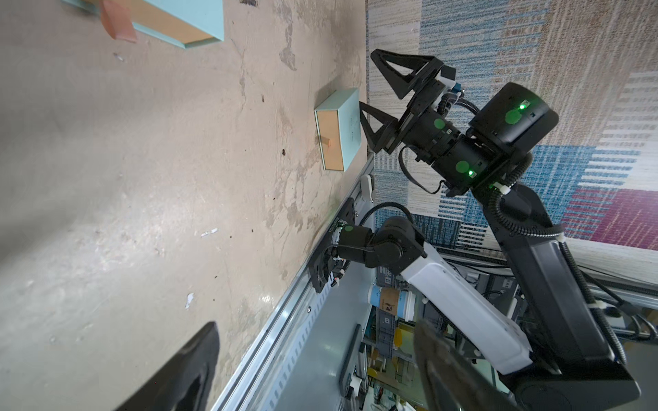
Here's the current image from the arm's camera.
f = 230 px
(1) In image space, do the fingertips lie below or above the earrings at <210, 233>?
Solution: The fingertips appear below the earrings at <210, 233> in the picture.
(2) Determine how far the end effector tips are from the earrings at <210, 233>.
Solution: Close to 12.6 cm.
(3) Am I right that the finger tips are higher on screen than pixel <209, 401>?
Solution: Yes.
